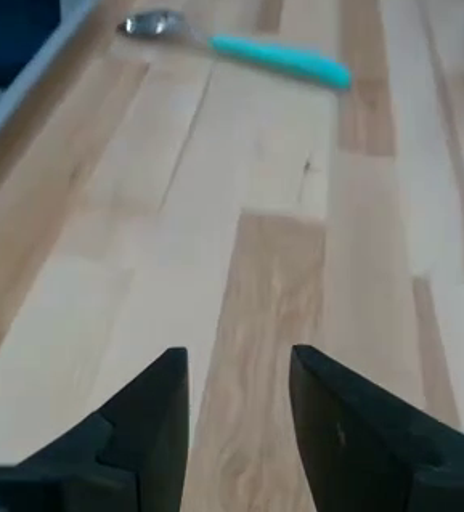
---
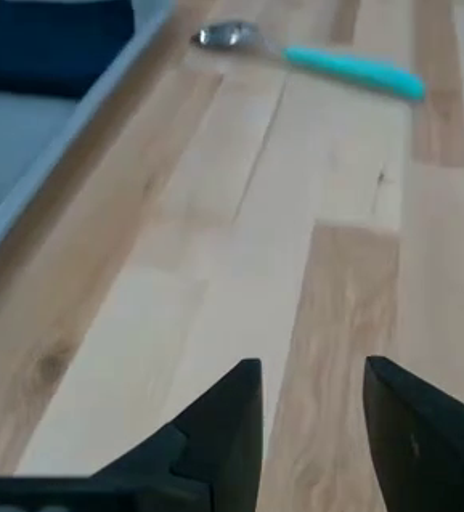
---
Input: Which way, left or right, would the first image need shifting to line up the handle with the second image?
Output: Right.
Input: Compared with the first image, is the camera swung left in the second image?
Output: Yes.
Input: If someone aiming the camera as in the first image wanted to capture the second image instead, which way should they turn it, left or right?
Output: Left.
